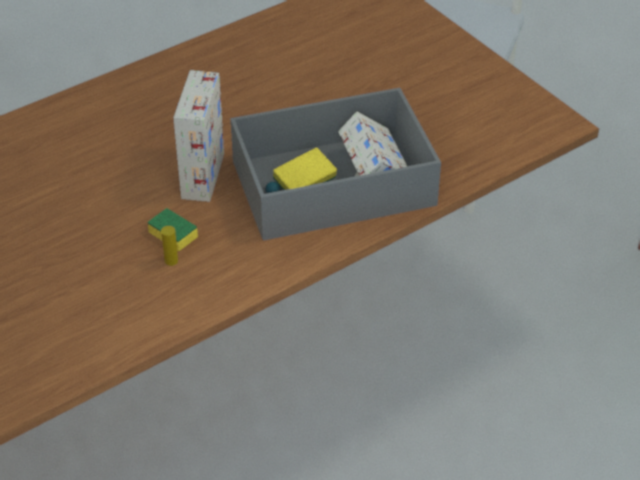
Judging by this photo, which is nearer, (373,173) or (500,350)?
(373,173)

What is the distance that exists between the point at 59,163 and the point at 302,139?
0.53 m

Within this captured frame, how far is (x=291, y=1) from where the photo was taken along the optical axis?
3.36 meters

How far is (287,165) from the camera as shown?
9.250ft

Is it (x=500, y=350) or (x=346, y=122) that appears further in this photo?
(x=500, y=350)

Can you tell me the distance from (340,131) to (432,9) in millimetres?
617

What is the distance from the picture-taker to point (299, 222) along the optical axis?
273.1 cm

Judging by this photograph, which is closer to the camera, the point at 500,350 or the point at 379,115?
the point at 379,115

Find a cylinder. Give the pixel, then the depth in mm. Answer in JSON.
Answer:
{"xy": [169, 245], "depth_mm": 2644}

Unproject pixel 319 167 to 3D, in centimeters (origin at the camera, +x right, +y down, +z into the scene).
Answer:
(-0.1, -15.3, 282.2)

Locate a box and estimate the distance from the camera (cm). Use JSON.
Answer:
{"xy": [370, 145], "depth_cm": 278.5}

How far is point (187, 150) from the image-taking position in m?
2.73

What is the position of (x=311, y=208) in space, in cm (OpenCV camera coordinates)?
(-1.7, -6.4, 271.4)

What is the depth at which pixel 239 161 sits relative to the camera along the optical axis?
2828 mm

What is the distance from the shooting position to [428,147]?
2768 millimetres

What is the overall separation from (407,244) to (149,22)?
4.577 ft

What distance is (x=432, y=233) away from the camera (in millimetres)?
3895

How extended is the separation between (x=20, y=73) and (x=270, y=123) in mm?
1841

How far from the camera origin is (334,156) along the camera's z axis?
9.590 feet
